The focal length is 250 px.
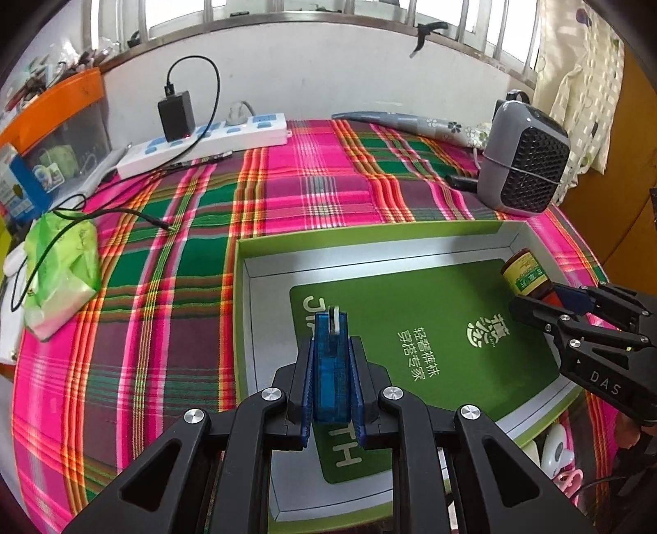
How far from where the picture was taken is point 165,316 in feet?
0.46

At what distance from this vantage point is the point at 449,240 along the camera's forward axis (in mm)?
171

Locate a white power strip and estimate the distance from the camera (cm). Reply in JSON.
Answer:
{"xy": [205, 144], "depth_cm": 26.1}

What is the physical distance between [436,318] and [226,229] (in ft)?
0.55

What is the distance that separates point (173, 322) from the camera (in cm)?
13.9

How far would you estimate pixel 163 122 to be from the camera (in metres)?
0.23

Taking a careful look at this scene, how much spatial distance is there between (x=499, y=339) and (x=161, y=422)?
21.7cm

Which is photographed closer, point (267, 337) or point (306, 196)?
point (267, 337)

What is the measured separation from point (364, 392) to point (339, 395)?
25 mm

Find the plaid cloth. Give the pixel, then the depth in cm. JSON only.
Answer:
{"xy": [287, 193], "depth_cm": 21.7}

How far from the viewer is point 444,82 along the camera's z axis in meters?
0.42

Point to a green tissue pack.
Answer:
(61, 271)

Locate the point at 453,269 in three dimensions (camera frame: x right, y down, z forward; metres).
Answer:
(0.095, -0.007, 0.174)

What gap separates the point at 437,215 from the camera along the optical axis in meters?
0.22

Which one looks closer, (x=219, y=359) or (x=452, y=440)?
(x=452, y=440)

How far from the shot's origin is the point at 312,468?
0.10 metres

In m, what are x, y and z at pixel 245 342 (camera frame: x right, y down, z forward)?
(-0.040, 0.031, 0.118)

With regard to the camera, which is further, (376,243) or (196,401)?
(376,243)

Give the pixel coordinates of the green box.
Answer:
(242, 263)

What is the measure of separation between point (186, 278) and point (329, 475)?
5.99 inches

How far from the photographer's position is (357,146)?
0.983 ft
